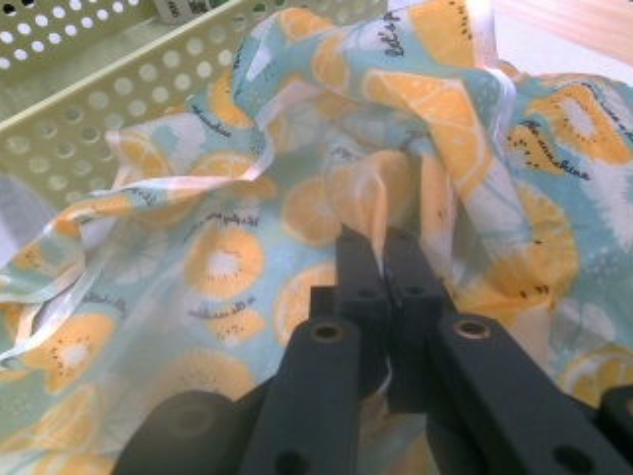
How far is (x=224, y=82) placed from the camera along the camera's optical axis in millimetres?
258

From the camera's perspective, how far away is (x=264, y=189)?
0.797ft

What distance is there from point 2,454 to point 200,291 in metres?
0.106

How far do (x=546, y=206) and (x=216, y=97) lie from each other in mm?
188

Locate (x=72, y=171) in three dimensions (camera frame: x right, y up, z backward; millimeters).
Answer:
(-139, 38, -249)

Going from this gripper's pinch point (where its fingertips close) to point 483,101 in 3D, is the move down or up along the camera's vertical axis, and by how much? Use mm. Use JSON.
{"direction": "up", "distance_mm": 49}

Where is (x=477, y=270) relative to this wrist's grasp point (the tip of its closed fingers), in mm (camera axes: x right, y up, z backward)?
(34, -3, -12)

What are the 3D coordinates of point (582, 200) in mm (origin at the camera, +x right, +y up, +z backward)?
(90, 12, -141)

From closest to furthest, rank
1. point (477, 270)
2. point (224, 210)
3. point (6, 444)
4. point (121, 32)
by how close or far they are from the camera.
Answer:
point (477, 270) < point (6, 444) < point (224, 210) < point (121, 32)

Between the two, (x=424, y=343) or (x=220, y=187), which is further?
(x=220, y=187)

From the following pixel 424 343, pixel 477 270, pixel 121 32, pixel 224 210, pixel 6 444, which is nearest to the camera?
pixel 424 343

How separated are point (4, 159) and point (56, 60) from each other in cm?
21.6

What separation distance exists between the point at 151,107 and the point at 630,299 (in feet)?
0.819

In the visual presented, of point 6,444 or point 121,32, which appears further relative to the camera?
point 121,32

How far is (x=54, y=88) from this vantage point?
1.217ft

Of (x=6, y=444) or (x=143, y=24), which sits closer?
(x=6, y=444)

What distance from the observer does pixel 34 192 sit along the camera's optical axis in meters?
0.246

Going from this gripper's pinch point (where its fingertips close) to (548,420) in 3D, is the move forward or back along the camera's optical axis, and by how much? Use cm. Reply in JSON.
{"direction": "back", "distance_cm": 6.1}

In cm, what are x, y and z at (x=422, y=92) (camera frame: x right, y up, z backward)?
(3.4, 4.6, -13.5)

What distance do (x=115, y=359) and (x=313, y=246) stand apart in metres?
0.112

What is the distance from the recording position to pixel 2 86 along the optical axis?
37.4cm

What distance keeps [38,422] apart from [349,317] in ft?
0.610

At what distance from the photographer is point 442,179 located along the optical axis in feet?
0.421

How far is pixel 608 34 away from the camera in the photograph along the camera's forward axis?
0.322 metres

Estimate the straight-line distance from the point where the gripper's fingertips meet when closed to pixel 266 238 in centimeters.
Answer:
13.9

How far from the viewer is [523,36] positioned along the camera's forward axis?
313 millimetres

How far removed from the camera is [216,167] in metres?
0.244
